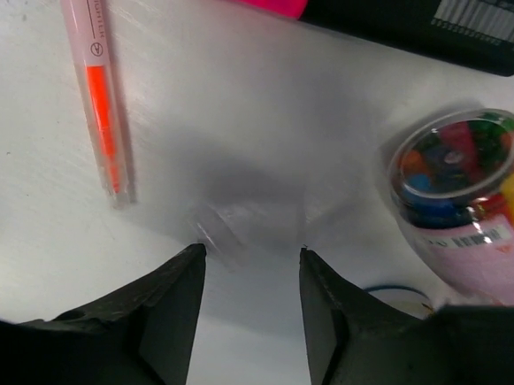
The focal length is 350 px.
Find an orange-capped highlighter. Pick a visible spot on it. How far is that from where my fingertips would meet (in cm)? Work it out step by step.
Where the fingertips would meet: at (249, 254), depth: about 14.9 cm
Orange-capped highlighter: at (83, 15), depth: about 9.5 cm
Forward = object depth - fingertip depth = 9.5 - 14.9 = -5.4 cm
Right of the fingertips: about -4.4 cm
Down from the fingertips: about -7.2 cm
Straight-line distance = sqrt(forward^2 + right^2 + down^2) = sqrt((-5.4)^2 + (-4.4)^2 + (-7.2)^2) = 10.0 cm
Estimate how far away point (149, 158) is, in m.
0.125
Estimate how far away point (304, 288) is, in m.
0.122
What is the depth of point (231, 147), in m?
0.125
